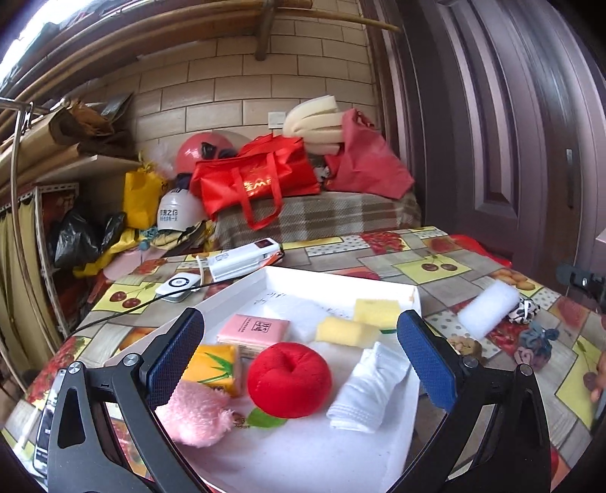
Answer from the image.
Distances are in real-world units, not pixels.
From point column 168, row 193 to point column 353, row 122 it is 71.4 centimetres.
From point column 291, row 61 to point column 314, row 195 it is 75.3 centimetres.
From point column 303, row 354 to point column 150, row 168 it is 90.4 centimetres.
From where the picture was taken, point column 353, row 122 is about 69.1 centimetres away.
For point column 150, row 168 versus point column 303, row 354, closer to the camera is point column 303, row 354.
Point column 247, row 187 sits 67.7 centimetres from the camera.
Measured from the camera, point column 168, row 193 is 76.4 centimetres away.
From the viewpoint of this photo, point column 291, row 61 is 88.6 centimetres away.
